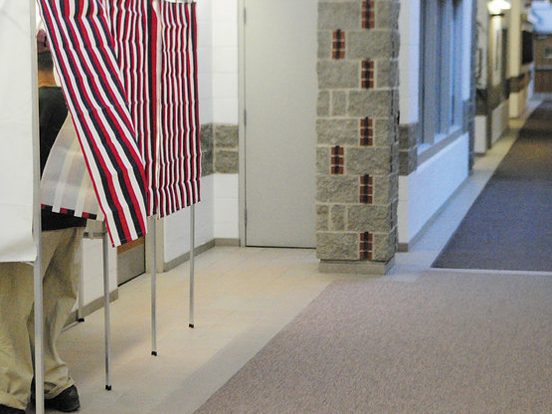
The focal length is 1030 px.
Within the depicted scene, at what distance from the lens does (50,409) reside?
169 inches

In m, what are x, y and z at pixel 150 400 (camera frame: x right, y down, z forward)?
(-0.54, 0.84, 4.42)

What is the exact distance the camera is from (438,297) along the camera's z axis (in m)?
6.44

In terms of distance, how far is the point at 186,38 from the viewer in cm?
521

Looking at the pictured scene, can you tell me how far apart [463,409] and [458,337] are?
3.95ft

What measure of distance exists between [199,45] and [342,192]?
5.68ft

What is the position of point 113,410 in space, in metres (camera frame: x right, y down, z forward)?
(-0.68, 0.85, 4.29)

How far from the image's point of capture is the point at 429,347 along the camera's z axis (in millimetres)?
5248

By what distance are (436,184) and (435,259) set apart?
86.6 inches

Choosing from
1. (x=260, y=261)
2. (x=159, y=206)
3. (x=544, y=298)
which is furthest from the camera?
(x=260, y=261)

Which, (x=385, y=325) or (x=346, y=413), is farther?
(x=385, y=325)

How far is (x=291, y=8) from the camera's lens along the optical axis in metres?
7.96

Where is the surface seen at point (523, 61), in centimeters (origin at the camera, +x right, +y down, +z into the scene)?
(673, -396, 2796)

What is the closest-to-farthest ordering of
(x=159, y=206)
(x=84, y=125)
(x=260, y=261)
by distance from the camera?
1. (x=84, y=125)
2. (x=159, y=206)
3. (x=260, y=261)

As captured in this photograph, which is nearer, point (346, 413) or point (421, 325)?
point (346, 413)

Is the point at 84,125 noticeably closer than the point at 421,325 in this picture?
Yes

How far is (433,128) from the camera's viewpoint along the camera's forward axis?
9949mm

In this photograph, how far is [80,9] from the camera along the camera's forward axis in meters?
3.89

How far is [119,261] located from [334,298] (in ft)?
4.80

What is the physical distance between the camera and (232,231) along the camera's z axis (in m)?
8.34

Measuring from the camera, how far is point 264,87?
318 inches

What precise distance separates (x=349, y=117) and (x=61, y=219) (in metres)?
3.19

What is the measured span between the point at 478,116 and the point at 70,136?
13.5m
